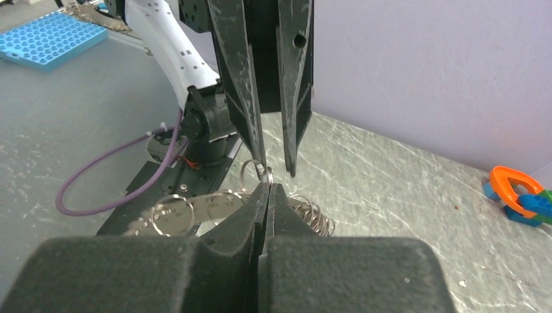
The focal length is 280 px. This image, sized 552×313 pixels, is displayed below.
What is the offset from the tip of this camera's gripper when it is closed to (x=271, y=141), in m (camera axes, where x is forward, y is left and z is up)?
(0.438, 0.015, 0.046)

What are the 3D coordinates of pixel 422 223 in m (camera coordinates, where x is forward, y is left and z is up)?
(0.533, -0.269, -0.129)

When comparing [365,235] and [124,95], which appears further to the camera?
[124,95]

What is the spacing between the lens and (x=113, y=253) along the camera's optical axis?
0.106 feet

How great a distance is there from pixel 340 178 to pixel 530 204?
1.297 ft

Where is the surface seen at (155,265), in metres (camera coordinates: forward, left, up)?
(0.031, 0.014, -0.012)

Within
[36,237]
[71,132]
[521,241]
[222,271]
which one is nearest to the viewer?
[222,271]

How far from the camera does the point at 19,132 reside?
45.1cm

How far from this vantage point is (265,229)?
0.09 m

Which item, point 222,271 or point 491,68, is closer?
point 222,271

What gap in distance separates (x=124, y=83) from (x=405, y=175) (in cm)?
63.4

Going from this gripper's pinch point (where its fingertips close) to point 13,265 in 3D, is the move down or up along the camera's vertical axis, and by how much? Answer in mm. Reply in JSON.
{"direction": "down", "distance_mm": 110}

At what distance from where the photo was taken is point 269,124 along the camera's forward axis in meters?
0.62

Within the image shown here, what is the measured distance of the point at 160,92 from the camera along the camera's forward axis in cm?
59.6

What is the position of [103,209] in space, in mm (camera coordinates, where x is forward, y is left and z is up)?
(392, 249, -76)

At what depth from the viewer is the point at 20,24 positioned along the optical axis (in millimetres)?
647

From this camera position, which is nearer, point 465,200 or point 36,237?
point 36,237

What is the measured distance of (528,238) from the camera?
0.57 m

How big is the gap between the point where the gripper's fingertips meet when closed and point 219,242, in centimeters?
7.6

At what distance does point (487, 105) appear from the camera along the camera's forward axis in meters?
0.63

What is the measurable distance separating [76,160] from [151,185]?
0.415 ft

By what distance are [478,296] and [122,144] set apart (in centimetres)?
64.6

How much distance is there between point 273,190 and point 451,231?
0.54 metres

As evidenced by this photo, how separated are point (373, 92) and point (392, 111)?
71 millimetres

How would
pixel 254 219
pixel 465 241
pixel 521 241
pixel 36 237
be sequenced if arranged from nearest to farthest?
pixel 254 219, pixel 36 237, pixel 465 241, pixel 521 241

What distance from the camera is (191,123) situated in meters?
0.40

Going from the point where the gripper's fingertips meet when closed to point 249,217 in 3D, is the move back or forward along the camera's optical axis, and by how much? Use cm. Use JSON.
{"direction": "back", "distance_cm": 5.4}
